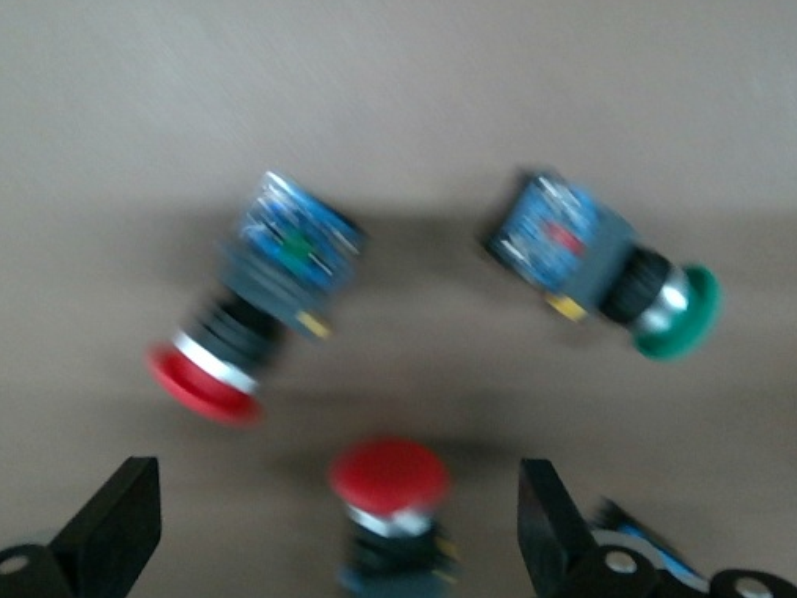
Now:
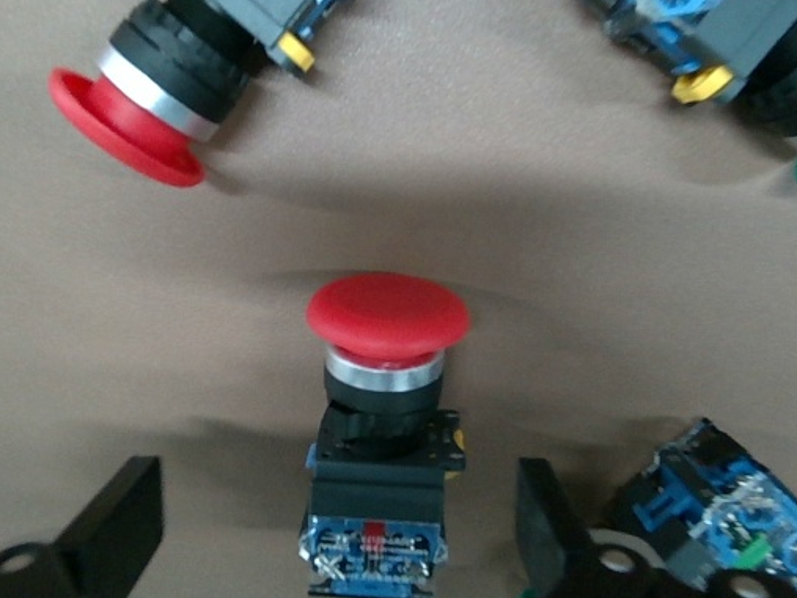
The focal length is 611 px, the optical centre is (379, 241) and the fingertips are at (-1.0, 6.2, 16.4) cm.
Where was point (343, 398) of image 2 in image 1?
[367, 539]
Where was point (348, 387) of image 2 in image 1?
[370, 532]
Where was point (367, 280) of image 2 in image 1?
[371, 452]
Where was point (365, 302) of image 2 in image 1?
[375, 468]
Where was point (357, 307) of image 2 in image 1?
[371, 473]
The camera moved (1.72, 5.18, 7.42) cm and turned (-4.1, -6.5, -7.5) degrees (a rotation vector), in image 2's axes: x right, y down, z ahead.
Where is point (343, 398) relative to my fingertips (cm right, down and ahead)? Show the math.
In image 1: (367, 539)
Lens distortion: small
Without the rotation = (367, 539) rotated by (4.1, 6.5, 7.5) degrees = (401, 487)
Disparity in y = 487 - 398 = 89 px
Pixels from centre = 487 - 241 = 246 px
Depth = (focal length * move down - pixels from centre * move ahead) / disparity = (611 * 5.18 - 246 * 7.42) / 89 = (3164.98 - 1825.32) / 89 = 1339.66 / 89 = 15.1 cm
Right of the camera = (x - centre x) * depth / focal length = (343 - 379) * 15.1 / 611 = -0.9 cm
Down from the camera = (y - centre y) * depth / focal length = (398 - 241) * 15.1 / 611 = 3.9 cm
Offset = (right, down, depth) - fingertips = (-0.9, 3.9, 15.1) - (-1.0, 6.2, 16.4) = (0.1, -2.3, -1.3) cm
Would the fingertips close on that exact spot? no
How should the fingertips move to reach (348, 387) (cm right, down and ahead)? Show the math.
In image 1: (370, 532)
Lens distortion: small
Without the rotation = (370, 532) rotated by (4.1, 6.5, 7.5) degrees = (404, 481)
Disparity in y = 481 - 387 = 94 px
Pixels from centre = 481 - 241 = 240 px
Depth = (focal length * move down - pixels from centre * move ahead) / disparity = (611 * 5.18 - 240 * 7.42) / 94 = (3164.98 - 1780.8) / 94 = 1384.18 / 94 = 14.7 cm
Right of the camera = (x - centre x) * depth / focal length = (348 - 379) * 14.7 / 611 = -0.7 cm
Down from the camera = (y - centre y) * depth / focal length = (387 - 241) * 14.7 / 611 = 3.5 cm
Offset = (right, down, depth) - fingertips = (-0.7, 3.5, 14.7) - (-1.0, 6.2, 16.4) = (0.3, -2.7, -1.7) cm
Would the fingertips close on that exact spot? no
